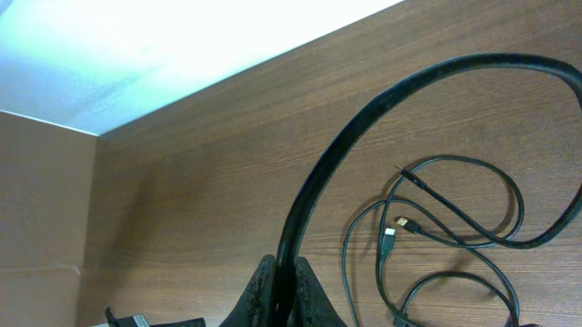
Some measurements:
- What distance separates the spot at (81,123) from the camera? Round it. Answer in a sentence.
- The depth is 0.89 m.
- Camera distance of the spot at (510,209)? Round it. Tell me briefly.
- About 0.37 m from the camera.
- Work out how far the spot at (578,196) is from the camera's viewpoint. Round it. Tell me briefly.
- Somewhere near 0.34 m.
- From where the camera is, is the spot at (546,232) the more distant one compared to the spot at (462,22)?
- Nope.
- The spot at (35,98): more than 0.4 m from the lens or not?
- Yep.
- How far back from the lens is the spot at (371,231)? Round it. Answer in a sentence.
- That's 0.46 m.
